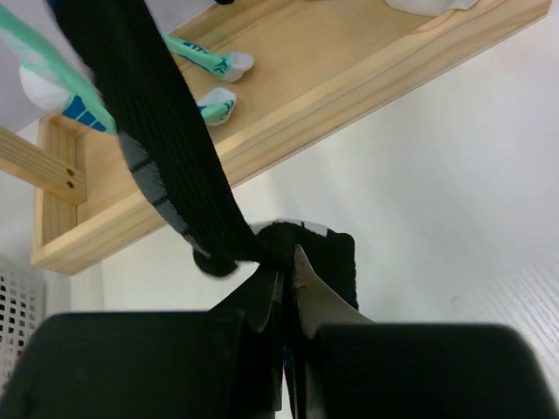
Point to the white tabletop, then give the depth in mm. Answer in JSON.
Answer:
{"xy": [454, 175], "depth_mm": 285}

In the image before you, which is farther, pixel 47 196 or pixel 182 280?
pixel 47 196

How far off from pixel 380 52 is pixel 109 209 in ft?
0.99

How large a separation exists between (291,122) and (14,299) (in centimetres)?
34.2

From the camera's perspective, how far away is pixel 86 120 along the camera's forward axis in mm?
316

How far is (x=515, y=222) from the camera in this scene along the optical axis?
25.4cm

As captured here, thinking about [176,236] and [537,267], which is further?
[176,236]

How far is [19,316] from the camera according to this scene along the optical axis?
0.35 meters

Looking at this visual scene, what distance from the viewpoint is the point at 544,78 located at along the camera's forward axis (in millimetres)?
290

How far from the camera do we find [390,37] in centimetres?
36.5

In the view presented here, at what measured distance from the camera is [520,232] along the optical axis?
0.819ft

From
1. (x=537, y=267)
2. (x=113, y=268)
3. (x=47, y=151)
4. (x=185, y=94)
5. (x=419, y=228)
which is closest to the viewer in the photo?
(x=185, y=94)

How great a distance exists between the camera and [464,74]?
1.048 feet

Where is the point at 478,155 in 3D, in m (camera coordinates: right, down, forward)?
(0.163, -0.045, 0.284)

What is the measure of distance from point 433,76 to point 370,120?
0.236ft

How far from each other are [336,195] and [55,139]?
403mm

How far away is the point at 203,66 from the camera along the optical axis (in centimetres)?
42.2

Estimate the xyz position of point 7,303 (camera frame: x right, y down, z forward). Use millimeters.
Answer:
(-281, 95, 343)
